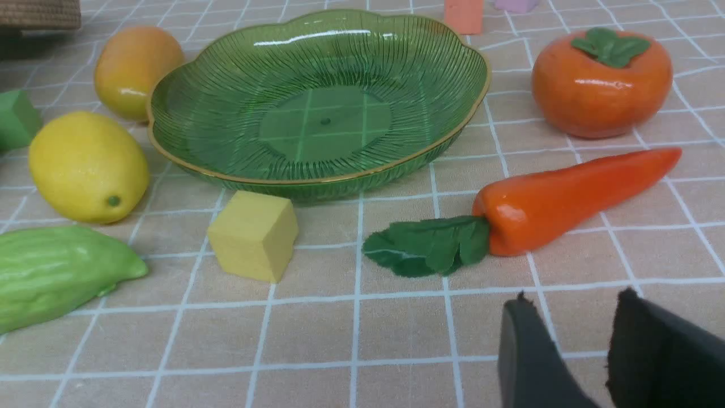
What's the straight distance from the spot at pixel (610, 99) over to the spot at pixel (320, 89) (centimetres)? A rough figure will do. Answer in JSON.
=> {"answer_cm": 23}
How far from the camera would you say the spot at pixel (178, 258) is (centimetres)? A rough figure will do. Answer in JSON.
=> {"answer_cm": 31}
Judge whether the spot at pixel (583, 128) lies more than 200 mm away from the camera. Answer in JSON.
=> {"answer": true}
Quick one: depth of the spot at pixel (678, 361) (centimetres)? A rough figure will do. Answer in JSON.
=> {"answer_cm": 8}
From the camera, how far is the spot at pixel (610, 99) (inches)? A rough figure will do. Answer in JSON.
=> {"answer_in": 13}
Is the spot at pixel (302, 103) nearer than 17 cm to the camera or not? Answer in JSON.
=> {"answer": false}
